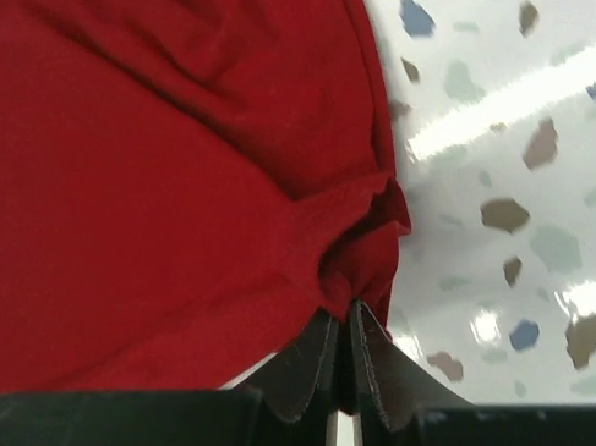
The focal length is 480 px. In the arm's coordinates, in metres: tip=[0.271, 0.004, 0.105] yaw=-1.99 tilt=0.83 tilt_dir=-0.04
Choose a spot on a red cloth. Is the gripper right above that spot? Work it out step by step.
Red cloth: pixel (171, 185)
Going straight down, the gripper lands at: (419, 268)
Gap right in the image ≈ -0.132 m
Gap up in the image ≈ 0.042 m
Image right, in the arm's axes = (cos(yaw), sin(yaw)) = (cos(-1.99), sin(-1.99)) = (-0.407, -0.913)
Image up, in the arm's axes = (-sin(yaw), cos(yaw)) = (0.913, -0.407)
Move = gap right * image right + gap up * image up = -0.132 * (-0.407, -0.913) + 0.042 * (0.913, -0.407) = (0.092, 0.103) m
Goal = tip + move = (0.271, 0.004) + (0.092, 0.103) = (0.363, 0.107) m
Length of the move = sqrt(0.092^2 + 0.103^2) = 0.138 m
Lined up (within 0.02 m)? 0.138 >= 0.02, so no
